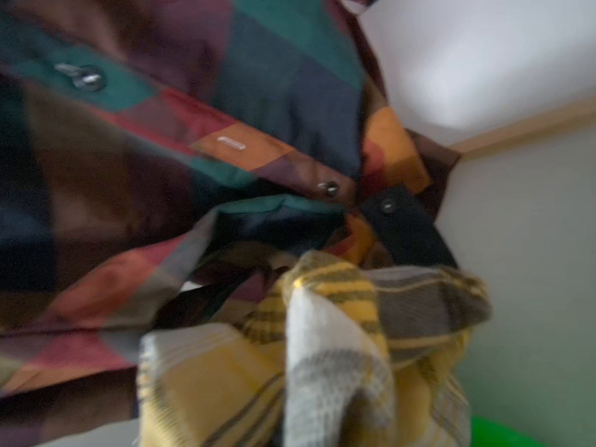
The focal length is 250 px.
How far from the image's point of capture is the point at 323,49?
0.171 metres

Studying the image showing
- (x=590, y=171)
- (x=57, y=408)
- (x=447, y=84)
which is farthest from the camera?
(x=447, y=84)

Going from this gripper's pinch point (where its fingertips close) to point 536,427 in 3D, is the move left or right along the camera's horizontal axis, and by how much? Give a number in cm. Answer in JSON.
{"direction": "right", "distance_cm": 13.8}

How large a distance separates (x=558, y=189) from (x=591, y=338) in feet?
0.278

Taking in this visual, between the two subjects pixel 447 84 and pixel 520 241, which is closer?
pixel 520 241

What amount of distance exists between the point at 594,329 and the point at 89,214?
32.9 cm

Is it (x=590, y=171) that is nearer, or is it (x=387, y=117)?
(x=590, y=171)

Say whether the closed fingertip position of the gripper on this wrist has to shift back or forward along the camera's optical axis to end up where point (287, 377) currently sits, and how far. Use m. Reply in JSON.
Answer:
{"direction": "back", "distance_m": 0.036}

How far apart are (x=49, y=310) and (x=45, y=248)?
51 millimetres

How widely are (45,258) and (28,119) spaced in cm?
8.4

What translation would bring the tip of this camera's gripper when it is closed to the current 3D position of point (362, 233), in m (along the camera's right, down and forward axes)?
(0.046, -0.042, 0.109)

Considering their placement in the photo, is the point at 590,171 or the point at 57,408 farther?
the point at 57,408

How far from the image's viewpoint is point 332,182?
0.223 metres

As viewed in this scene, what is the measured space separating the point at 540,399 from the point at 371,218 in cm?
15.2

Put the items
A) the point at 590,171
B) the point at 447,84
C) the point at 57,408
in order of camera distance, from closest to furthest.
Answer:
1. the point at 590,171
2. the point at 57,408
3. the point at 447,84

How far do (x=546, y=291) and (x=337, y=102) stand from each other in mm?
186

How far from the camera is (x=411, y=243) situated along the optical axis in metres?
0.202

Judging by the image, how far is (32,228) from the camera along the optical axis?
176 millimetres

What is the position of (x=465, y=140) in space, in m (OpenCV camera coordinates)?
(0.138, -0.063, 0.194)

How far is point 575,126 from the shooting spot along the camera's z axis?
0.148 metres

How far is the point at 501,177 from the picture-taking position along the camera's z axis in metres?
0.177

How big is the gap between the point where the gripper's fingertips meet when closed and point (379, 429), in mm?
43

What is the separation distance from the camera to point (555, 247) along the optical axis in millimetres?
148

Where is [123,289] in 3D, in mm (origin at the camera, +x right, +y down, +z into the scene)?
(-109, 39, 167)

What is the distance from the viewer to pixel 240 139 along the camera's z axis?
0.637ft

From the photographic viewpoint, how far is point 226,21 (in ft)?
0.534

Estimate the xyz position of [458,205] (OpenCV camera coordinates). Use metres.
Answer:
(0.135, -0.014, 0.199)
